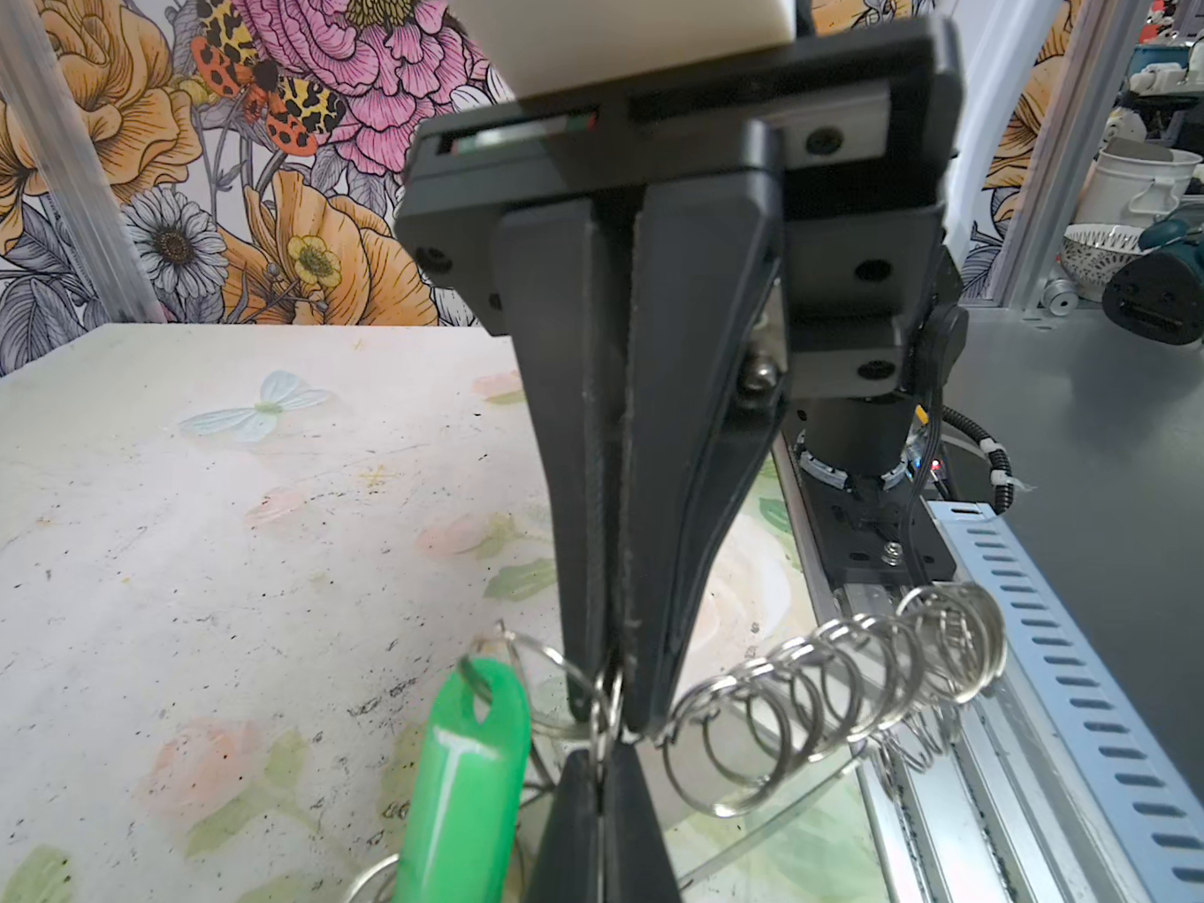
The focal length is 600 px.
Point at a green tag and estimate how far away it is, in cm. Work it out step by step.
Position in the image: (459, 816)
Edge pixels: (408, 821), (514, 840)
Span in pixels = sqrt((514 - 408)^2 + (840 - 821)^2) = 108 px
Actual span ≈ 1.5 cm
Depth = focal length * actual span / span in pixels = 600 * 1.5 / 108 = 8.3 cm
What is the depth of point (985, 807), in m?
0.243
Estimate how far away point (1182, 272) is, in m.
0.514
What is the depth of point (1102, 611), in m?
0.316
